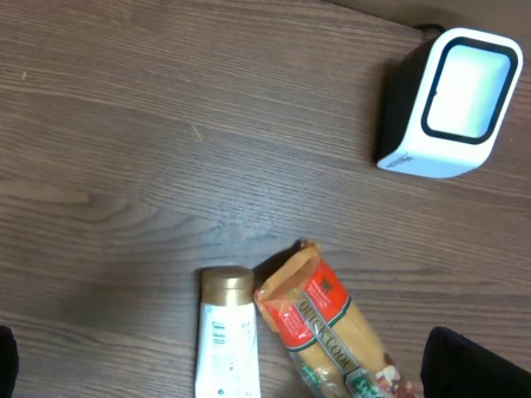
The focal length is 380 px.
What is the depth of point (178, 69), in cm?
38.5
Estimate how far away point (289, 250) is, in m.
0.391
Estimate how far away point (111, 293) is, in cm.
36.6
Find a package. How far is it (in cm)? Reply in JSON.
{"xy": [310, 312], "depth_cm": 35.1}
